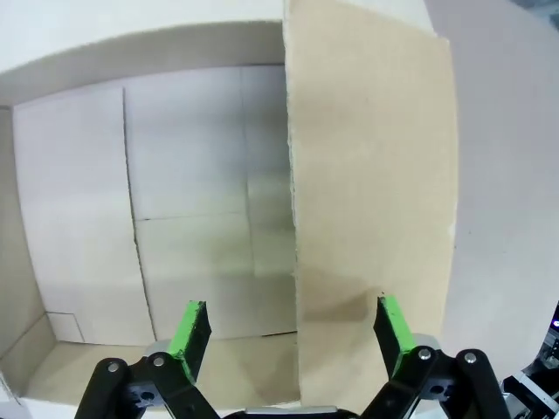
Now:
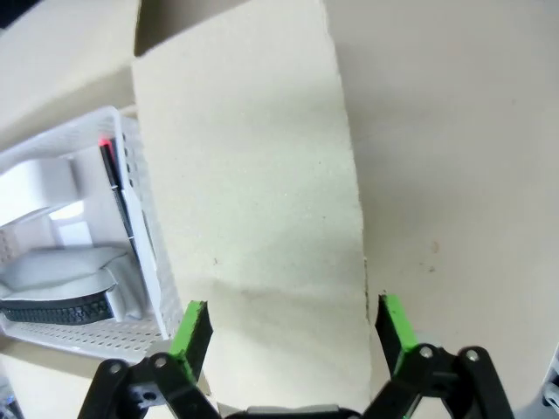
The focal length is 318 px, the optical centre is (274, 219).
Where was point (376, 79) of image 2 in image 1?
[527, 91]
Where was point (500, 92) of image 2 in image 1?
out of view
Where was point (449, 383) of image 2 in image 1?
on the gripper
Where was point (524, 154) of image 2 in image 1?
out of view
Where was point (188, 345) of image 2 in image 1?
on the gripper
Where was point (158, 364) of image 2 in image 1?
on the gripper
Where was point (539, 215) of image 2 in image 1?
out of view
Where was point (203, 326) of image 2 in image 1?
on the gripper
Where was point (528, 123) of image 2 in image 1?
out of view
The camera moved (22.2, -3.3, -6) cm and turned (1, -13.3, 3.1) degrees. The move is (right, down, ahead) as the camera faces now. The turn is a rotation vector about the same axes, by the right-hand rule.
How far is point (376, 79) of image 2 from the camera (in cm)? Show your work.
In image 1: (527, 91)
Lens distortion: too large to triangulate
Estimated depth ≈ 23.4 cm
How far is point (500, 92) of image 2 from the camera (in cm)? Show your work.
In image 1: out of view, so can't triangulate
Estimated depth ≈ 21.1 cm
